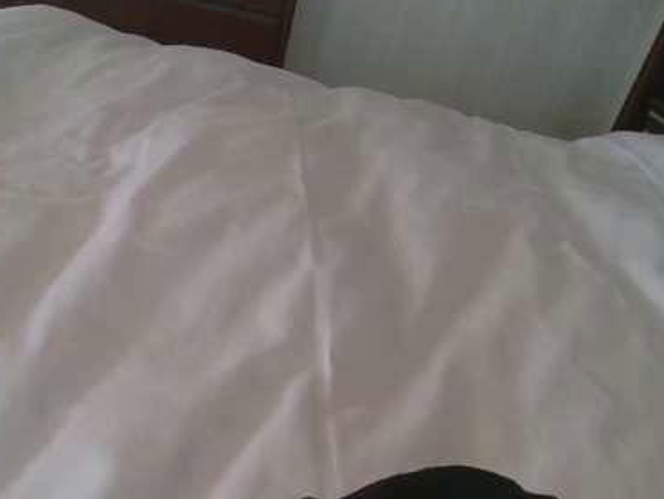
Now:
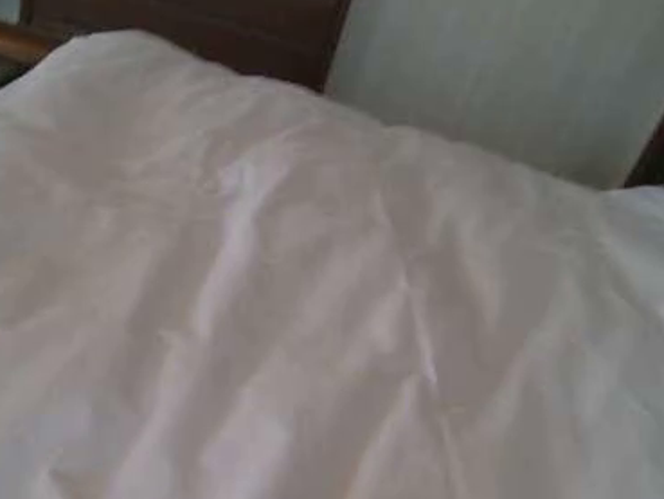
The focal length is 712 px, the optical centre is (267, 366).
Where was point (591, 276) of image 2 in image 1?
[545, 233]
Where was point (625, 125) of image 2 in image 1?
[606, 72]
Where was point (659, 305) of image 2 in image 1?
[625, 260]
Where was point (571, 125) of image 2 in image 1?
[549, 77]
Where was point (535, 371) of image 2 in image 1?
[464, 352]
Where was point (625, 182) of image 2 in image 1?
[610, 133]
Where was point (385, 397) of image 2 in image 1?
[260, 403]
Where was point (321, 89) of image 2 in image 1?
[279, 59]
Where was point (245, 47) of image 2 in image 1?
[198, 21]
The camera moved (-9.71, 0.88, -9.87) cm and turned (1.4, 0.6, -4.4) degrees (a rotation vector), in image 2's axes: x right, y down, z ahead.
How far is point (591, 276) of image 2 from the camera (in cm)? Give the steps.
Same point in image 1: (545, 233)
Lens distortion: small
Without the rotation = (545, 233) rotated by (-1.4, -0.6, 4.4) degrees = (544, 273)
Disparity in x = 544 - 591 = -47 px
Pixels from centre = 544 - 267 = 277 px
Depth = (focal length * move right - pixels from centre * move ahead) / disparity = (712 * (-9.71) - 277 * (-9.87)) / (-47) = (-6913.52 - (-2733.99)) / (-47) = -4179.53 / (-47) = 88.9 cm
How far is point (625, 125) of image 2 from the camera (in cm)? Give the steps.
Same point in image 1: (606, 72)
Lens distortion: small
Without the rotation = (606, 72) rotated by (-1.4, -0.6, 4.4) degrees = (614, 120)
Disparity in x = 614 - 625 = -11 px
Pixels from centre = 614 - 267 = 347 px
Depth = (focal length * move right - pixels from centre * move ahead) / disparity = (712 * (-9.71) - 347 * (-9.87)) / (-11) = (-6913.52 - (-3424.89)) / (-11) = -3488.63 / (-11) = 317.1 cm
